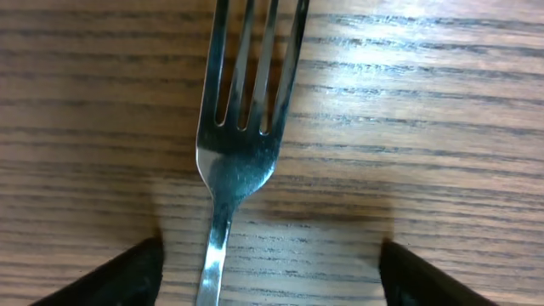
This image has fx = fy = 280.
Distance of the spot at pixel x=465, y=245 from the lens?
It's 9.4 cm away.
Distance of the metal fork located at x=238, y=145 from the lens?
It's 8.1 cm away.
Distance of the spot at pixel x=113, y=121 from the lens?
It's 8.1 cm away.
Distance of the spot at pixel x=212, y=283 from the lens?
It's 9.9 cm away.
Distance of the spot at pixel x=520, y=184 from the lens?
It's 8.6 cm away.
